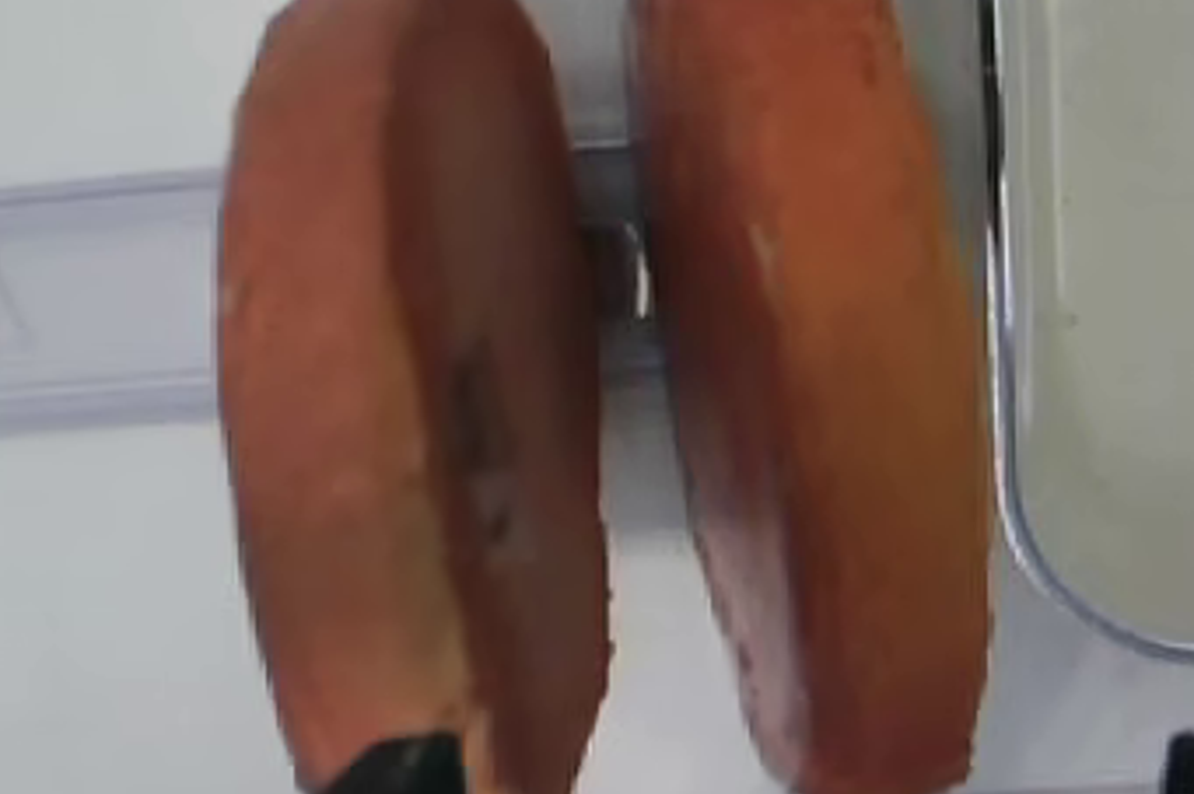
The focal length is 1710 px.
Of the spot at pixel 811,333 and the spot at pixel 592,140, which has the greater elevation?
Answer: The spot at pixel 811,333.
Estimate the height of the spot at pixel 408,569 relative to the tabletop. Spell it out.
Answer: Ten centimetres.
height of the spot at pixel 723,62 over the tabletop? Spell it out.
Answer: Eight centimetres.
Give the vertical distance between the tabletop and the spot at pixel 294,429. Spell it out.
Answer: Ten centimetres.
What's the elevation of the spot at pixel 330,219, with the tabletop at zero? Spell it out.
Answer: Nine centimetres.
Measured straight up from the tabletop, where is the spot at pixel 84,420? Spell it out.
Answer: Zero centimetres.
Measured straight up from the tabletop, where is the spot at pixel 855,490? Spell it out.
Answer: Ten centimetres.
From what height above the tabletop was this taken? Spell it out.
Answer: Twenty-three centimetres.
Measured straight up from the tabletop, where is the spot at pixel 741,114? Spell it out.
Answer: Eight centimetres.
